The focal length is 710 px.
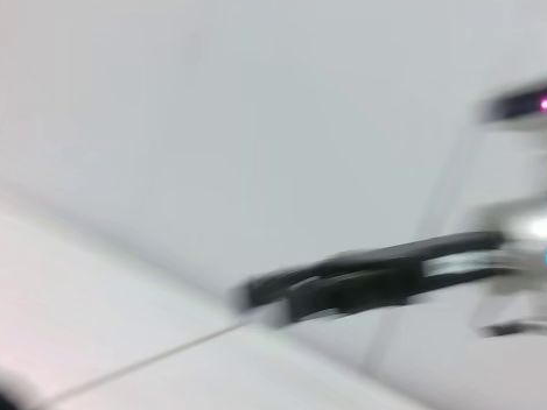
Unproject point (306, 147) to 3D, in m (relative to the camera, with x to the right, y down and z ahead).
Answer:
(0.040, -0.071, 0.878)

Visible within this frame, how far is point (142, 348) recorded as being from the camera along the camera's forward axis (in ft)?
2.248

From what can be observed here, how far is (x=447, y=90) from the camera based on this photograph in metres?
0.816

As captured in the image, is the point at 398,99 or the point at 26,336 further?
the point at 398,99

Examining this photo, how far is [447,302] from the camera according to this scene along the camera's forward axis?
824 millimetres

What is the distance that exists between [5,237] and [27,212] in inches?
5.26

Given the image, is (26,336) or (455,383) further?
(455,383)

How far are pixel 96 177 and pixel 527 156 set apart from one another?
21.91 inches

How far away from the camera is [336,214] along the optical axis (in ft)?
2.846

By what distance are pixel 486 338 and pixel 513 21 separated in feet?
1.144

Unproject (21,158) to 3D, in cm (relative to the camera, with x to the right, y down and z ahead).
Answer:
(-36.8, -6.8, 102.4)

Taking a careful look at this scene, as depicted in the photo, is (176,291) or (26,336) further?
(176,291)

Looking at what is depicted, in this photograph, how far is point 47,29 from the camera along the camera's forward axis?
1000mm

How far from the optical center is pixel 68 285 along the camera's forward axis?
767 mm

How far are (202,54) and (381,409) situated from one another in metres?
0.489

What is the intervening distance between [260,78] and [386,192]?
8.43 inches

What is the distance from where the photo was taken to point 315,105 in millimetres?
872

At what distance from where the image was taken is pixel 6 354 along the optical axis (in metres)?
0.576

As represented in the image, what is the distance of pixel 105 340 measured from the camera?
0.671 meters

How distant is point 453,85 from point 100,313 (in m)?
0.461

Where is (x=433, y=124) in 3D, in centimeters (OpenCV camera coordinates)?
(18.2, -9.3, 82.4)
